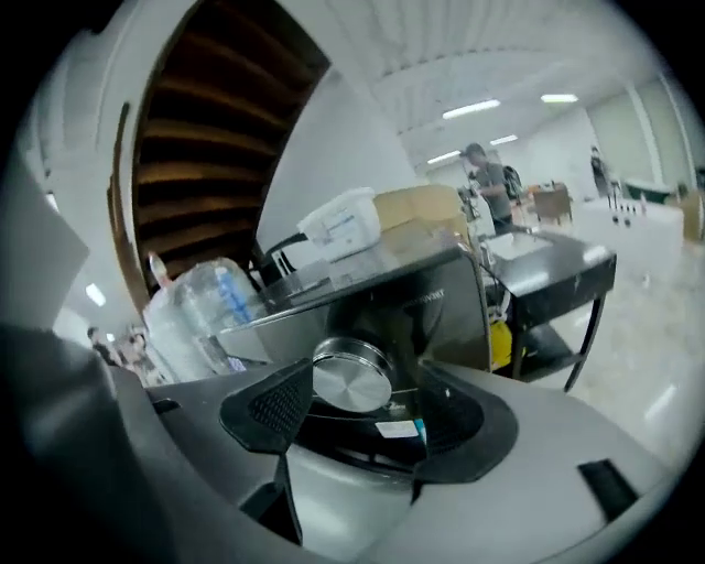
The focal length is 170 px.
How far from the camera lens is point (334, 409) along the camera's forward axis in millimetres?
147

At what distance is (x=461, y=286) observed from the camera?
0.09 meters

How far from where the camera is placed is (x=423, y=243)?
129 mm

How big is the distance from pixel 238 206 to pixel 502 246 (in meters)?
2.07

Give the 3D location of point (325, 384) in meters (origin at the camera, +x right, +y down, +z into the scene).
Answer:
(-0.026, 0.081, 0.116)

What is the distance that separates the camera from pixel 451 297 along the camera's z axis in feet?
0.29

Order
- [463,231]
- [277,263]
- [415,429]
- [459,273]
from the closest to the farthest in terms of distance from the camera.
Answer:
[459,273] → [415,429] → [463,231] → [277,263]

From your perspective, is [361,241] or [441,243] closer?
[441,243]

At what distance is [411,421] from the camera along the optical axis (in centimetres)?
12.5

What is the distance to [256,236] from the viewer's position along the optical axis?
1.73m

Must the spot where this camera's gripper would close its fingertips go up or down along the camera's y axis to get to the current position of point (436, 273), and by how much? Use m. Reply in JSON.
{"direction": "up", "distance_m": 0.057}

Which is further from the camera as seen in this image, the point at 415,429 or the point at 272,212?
the point at 272,212

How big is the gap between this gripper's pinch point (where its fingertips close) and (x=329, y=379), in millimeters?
23

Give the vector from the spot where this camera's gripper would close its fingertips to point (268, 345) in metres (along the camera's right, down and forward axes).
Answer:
(-0.078, 0.008, 0.034)

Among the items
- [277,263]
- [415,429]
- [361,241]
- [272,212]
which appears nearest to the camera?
[415,429]

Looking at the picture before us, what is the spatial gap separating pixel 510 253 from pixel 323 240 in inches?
35.11

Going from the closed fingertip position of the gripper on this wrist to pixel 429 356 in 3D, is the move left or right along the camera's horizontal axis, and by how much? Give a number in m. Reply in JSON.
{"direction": "right", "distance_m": 0.054}

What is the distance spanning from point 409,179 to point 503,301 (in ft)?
4.48

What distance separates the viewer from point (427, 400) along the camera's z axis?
7.3 centimetres

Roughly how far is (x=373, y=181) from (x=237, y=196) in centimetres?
129.7

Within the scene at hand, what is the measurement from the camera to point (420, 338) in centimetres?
10.0

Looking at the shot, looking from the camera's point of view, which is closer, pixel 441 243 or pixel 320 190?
pixel 441 243

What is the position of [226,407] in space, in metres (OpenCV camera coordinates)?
(-0.044, 0.042, 0.038)

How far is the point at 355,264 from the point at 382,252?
1.29 inches

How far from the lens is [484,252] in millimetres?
702

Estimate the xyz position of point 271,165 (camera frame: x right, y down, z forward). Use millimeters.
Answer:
(-856, -1128, 1337)

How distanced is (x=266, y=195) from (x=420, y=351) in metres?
1.94
